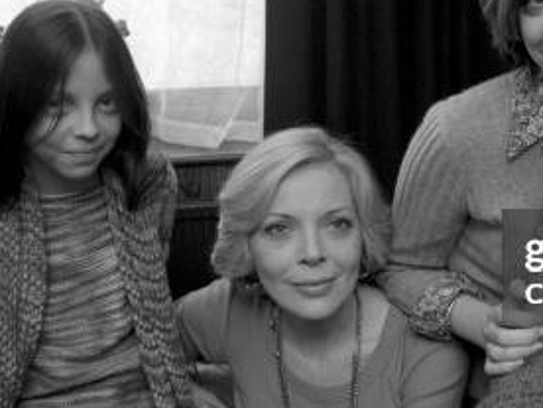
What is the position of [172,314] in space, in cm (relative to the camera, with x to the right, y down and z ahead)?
(-17, 20, 166)

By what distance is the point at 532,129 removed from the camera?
52.7 inches

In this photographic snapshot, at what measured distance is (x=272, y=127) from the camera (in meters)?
2.52

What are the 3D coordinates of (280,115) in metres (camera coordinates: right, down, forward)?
(0.03, -0.25, 2.51)

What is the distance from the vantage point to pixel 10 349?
1.59 m

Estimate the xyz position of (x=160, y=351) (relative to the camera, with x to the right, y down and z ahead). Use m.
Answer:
(-0.19, 0.25, 1.61)

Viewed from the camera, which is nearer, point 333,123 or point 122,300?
point 122,300

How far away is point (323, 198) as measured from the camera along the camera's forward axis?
139 cm

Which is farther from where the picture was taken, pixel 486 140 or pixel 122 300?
pixel 122 300

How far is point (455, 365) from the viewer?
1.40 meters

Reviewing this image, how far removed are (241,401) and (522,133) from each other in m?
0.63

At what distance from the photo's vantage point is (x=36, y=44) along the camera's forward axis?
1498 millimetres

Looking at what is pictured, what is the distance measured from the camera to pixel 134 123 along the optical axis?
1.60 metres

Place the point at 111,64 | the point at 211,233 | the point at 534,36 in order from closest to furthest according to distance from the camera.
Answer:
the point at 534,36 < the point at 111,64 < the point at 211,233

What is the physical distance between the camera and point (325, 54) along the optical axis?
97.5 inches

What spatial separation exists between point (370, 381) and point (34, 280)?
61 centimetres

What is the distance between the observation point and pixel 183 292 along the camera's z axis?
251 centimetres

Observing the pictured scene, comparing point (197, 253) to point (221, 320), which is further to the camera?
point (197, 253)

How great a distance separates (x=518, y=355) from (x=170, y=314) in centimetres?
69

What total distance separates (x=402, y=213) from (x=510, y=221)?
19 centimetres

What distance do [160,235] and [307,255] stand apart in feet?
1.52

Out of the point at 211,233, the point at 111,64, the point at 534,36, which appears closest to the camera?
the point at 534,36

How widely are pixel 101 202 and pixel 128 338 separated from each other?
0.25 meters
